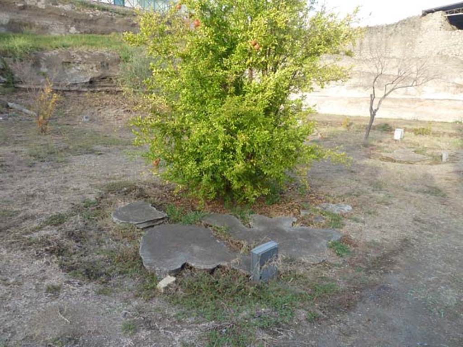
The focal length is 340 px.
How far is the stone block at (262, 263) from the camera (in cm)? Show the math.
Edges: (265, 242), (265, 281)
True size: about 32.3 cm
Size in the image = 281 - 242 = 39 px
Depth = focal length * true size / size in the image = 340 * 32.3 / 39 = 281.6 cm
